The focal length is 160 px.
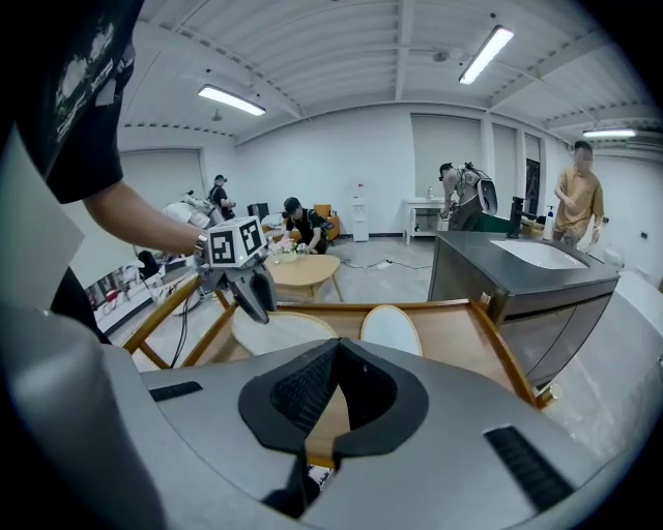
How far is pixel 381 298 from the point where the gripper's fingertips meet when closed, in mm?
1418

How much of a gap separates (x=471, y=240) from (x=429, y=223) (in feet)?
8.360

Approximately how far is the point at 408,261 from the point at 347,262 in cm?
86.4

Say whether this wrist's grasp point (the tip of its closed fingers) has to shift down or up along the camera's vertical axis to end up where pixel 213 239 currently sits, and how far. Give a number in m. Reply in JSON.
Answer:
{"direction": "up", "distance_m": 0.093}

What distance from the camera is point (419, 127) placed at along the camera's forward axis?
221.6 cm

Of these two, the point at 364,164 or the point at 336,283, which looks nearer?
the point at 336,283

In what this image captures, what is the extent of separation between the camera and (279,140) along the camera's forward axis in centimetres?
281.9

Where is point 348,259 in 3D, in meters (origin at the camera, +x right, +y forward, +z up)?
(0.152, 2.342, 0.087)

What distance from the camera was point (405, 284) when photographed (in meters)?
1.598

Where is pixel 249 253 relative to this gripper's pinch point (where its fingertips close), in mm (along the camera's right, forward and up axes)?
(-139, 128, 73)

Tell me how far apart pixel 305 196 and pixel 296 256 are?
239.0 centimetres

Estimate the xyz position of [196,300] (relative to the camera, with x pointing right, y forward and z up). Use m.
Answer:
(-1.766, 1.526, -0.443)

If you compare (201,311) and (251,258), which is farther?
(201,311)

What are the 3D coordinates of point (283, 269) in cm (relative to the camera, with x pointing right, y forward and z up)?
(-42.4, 116.4, -3.5)

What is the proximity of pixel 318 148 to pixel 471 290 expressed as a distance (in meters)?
3.524

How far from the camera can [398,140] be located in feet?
7.791

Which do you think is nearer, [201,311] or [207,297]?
[201,311]

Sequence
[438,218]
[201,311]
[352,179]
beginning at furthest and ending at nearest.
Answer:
[352,179], [438,218], [201,311]

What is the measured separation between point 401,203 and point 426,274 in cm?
177.5

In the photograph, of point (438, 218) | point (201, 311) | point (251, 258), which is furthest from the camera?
point (438, 218)

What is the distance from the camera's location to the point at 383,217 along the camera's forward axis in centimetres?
306.5

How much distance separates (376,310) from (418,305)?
10.1cm

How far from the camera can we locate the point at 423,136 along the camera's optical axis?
226.8cm

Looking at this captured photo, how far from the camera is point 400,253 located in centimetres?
235.8

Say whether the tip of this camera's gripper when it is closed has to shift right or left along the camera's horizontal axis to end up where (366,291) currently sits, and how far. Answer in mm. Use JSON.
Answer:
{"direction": "right", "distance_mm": 289}

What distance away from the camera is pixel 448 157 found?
2.311 meters

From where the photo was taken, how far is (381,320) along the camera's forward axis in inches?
12.14
